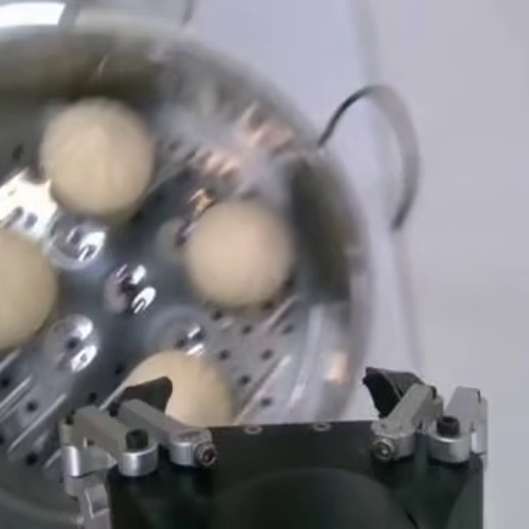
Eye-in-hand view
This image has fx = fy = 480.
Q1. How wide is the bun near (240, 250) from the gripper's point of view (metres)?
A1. 0.071 metres

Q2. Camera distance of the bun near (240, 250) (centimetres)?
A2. 29.9 centimetres

